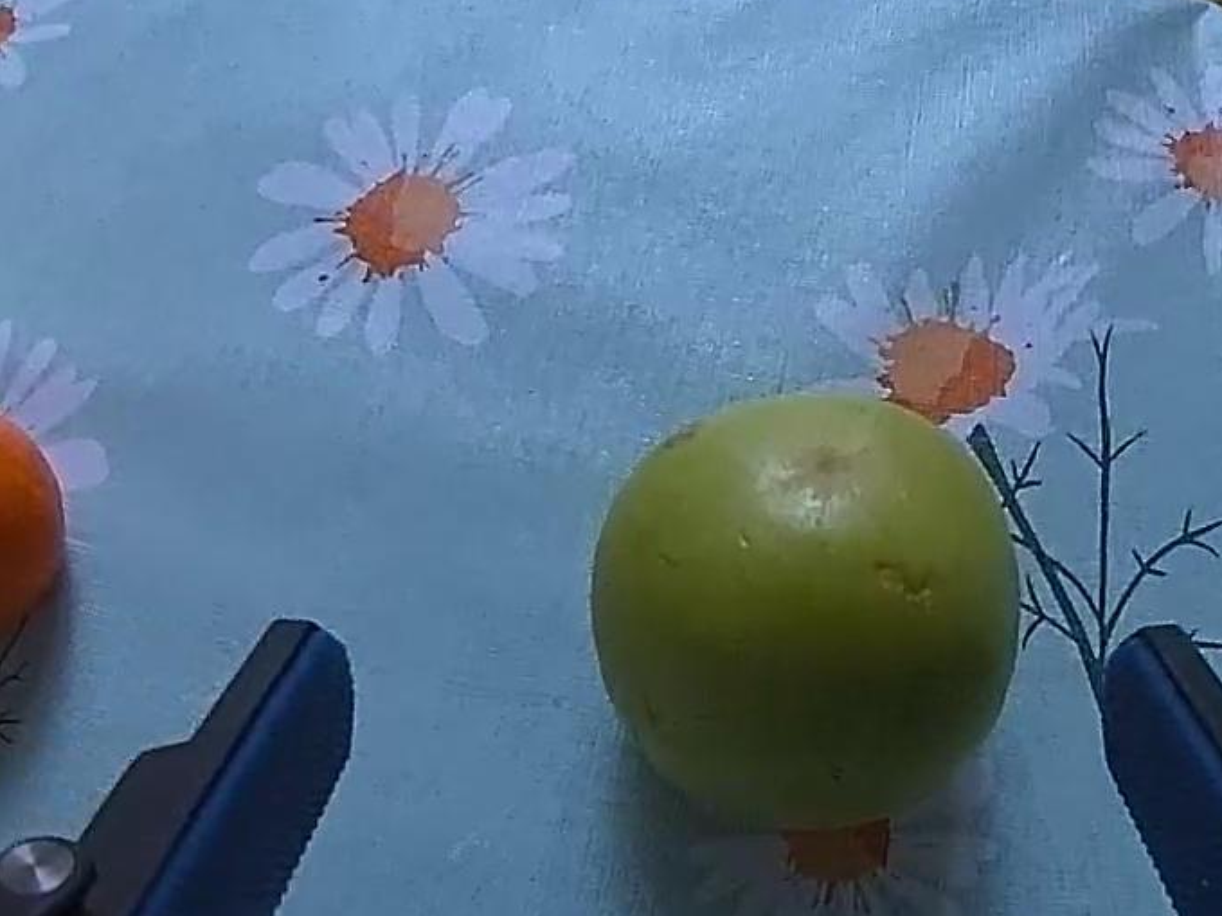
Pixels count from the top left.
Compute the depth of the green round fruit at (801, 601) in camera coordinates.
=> 0.111 m
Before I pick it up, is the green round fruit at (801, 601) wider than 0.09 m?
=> no
